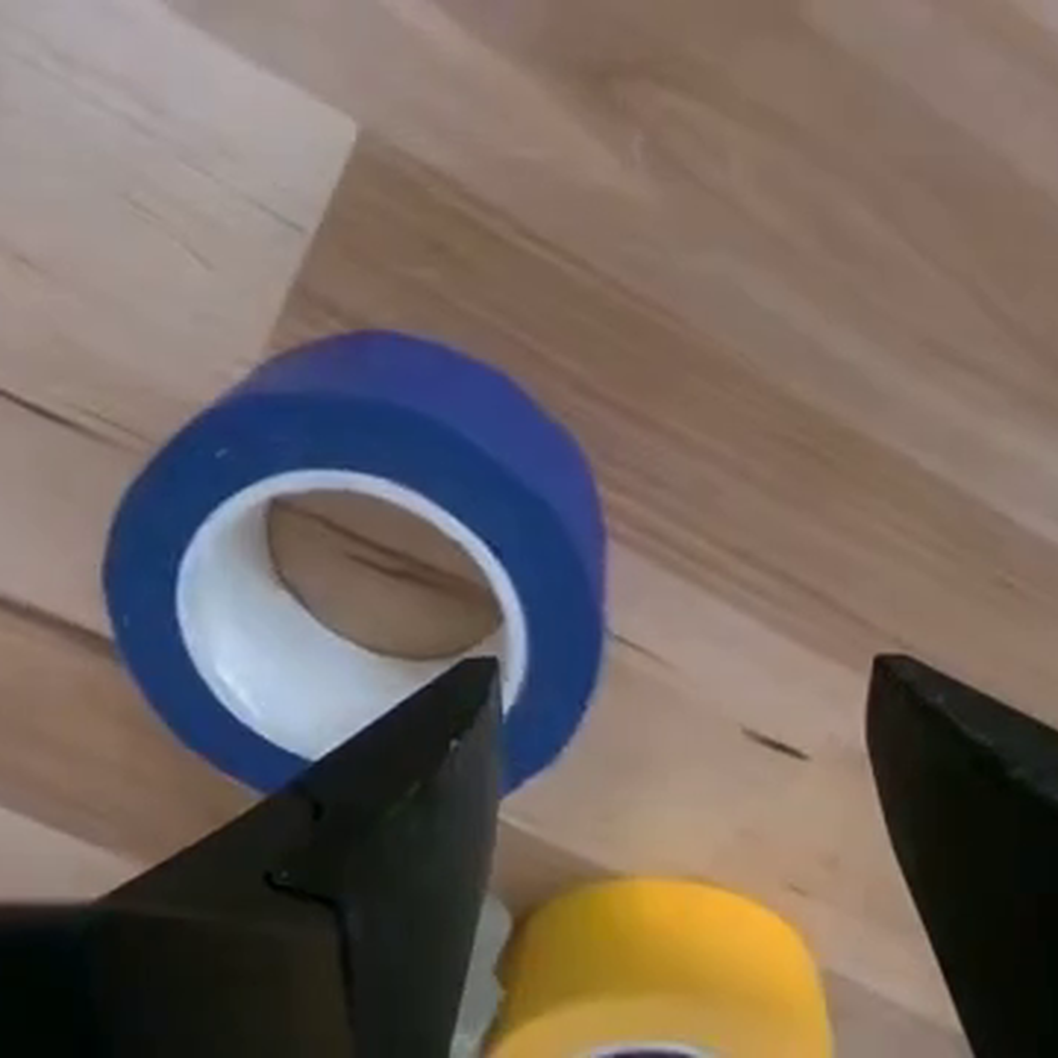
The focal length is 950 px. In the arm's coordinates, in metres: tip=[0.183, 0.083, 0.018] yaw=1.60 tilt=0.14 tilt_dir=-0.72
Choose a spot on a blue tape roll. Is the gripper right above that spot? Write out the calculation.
Blue tape roll: at (377, 415)
Going straight down, the gripper lands at: (700, 554)
Offset right in the picture: about -0.037 m
Offset up in the picture: about 0.029 m
Picture right, in the arm's axes = (cos(yaw), sin(yaw)) = (cos(1.60), sin(1.60)) = (-0.029, 1.000)
Picture up, in the arm's axes = (-sin(yaw), cos(yaw)) = (-1.000, -0.029)
Move = offset right * picture right + offset up * picture up = -0.037 * (-0.029, 1.000) + 0.029 * (-1.000, -0.029) = (-0.028, -0.038) m
New position = tip + move = (0.183, 0.083) + (-0.028, -0.038) = (0.155, 0.045) m
Length of the move = sqrt((-0.028)^2 + (-0.038)^2) = 0.047 m
Lined up (within 0.02 m)? 0.047 >= 0.02, so no
